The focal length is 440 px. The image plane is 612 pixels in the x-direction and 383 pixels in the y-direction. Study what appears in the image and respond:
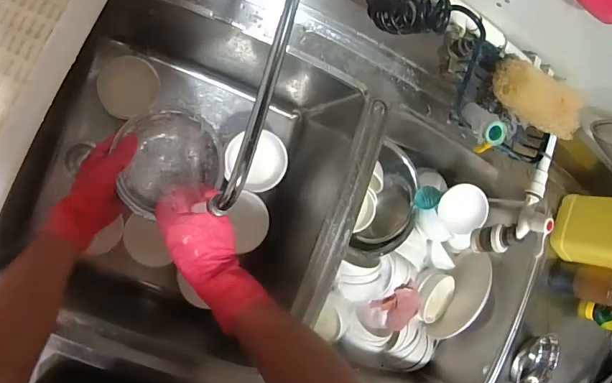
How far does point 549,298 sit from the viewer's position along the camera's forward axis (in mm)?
851

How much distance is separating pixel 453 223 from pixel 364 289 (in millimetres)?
229

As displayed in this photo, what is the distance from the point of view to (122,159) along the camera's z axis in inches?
21.03

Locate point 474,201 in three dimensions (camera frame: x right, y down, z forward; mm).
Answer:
(358, 21, 877)

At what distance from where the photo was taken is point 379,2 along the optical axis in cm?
47.6

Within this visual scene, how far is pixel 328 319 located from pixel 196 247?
1.461ft

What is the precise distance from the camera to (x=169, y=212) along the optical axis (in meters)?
0.532

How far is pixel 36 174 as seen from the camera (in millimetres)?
699

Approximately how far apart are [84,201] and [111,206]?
0.039 m

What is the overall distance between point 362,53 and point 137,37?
427 mm

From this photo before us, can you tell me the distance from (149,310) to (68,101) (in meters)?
0.431

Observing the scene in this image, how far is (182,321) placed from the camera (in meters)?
0.769

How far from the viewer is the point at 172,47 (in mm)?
771

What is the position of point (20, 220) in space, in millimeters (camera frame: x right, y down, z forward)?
(-519, 58, 687)

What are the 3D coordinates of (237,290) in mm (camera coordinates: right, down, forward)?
(-76, 113, 489)

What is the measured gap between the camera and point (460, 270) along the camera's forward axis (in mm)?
1001

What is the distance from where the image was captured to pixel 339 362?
15.70 inches
